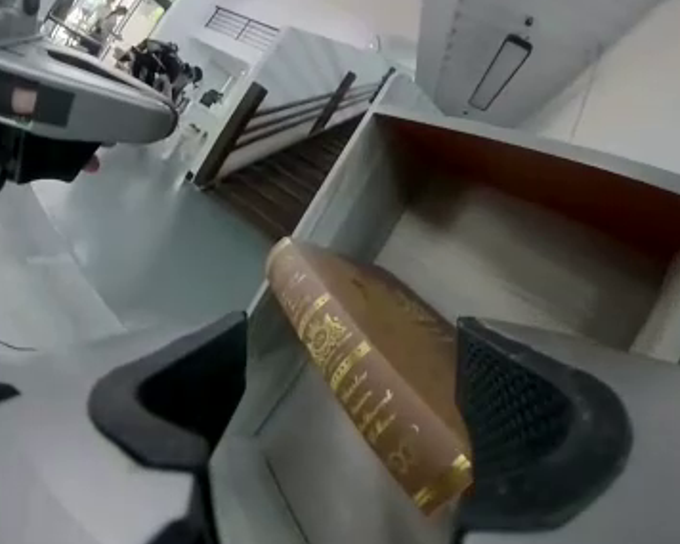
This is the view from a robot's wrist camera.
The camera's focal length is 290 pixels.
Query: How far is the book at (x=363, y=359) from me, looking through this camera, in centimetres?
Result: Roughly 17.1 centimetres.
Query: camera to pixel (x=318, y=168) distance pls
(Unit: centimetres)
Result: That's 379.2 centimetres.
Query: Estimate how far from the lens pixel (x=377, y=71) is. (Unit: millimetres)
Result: It's about 5212 millimetres away.
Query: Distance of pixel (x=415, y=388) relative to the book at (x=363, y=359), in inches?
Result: Looks like 1.3 inches.
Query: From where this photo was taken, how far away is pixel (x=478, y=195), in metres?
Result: Looks like 0.312 metres.
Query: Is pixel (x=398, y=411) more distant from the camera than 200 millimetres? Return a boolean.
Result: false
